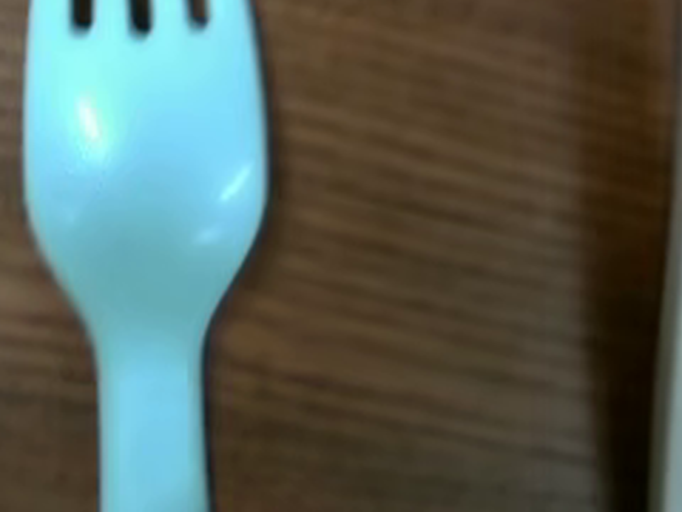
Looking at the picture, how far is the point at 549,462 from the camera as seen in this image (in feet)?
0.409

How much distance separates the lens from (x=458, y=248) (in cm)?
11.9

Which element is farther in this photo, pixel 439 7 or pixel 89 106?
pixel 439 7

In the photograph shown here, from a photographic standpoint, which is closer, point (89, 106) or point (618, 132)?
point (89, 106)

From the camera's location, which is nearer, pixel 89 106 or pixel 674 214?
pixel 89 106

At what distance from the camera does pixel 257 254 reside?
11.2 cm

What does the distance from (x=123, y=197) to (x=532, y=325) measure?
55 millimetres

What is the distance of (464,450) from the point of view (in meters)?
0.121

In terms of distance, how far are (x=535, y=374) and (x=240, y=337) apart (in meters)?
0.038

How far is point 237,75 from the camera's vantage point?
0.328 feet

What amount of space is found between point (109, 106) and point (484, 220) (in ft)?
0.160

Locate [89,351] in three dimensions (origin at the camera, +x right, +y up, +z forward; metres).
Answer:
(-0.030, -0.011, 0.107)

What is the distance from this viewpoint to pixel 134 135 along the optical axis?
9.6 cm

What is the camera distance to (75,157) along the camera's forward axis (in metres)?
0.095

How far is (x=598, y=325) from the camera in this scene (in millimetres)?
125

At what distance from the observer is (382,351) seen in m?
0.117

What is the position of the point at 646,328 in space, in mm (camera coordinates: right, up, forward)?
(38, -10, 126)

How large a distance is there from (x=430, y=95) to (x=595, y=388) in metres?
0.043

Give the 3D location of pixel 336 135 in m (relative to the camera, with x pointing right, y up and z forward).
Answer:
(-0.001, 0.014, 0.113)

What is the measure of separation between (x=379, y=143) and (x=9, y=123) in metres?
0.043
